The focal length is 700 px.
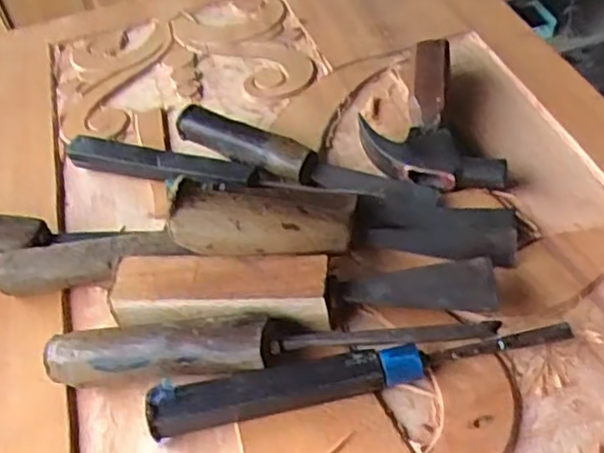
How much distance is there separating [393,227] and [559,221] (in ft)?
0.363

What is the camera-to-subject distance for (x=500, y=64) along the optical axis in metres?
0.556

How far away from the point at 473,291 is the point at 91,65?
0.407 meters

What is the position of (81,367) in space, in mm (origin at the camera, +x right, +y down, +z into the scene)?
(-120, 77, 389)

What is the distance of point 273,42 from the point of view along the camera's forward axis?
619mm

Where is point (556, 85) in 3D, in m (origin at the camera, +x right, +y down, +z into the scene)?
(0.197, -0.109, 0.534)

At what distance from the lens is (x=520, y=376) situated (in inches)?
14.83

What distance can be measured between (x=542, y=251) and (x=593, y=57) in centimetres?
179.0

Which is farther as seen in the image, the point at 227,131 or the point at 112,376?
the point at 227,131

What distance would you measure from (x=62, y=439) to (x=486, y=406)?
0.741 ft

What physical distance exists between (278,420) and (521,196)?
0.220 metres

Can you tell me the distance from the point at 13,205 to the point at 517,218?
1.171 ft

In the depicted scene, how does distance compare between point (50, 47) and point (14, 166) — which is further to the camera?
point (50, 47)

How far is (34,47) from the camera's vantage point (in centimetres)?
66.4

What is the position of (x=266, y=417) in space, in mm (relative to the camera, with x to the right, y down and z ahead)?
(-19, 102, 374)

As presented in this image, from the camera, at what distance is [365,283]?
0.402 metres

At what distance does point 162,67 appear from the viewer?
0.611 m

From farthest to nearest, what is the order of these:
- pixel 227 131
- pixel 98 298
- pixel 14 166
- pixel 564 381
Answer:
1. pixel 14 166
2. pixel 227 131
3. pixel 98 298
4. pixel 564 381

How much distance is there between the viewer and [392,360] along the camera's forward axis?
1.208 feet

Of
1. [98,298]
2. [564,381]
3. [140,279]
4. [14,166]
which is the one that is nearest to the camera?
[564,381]

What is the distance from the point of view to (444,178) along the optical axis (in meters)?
0.465

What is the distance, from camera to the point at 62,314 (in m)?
0.446
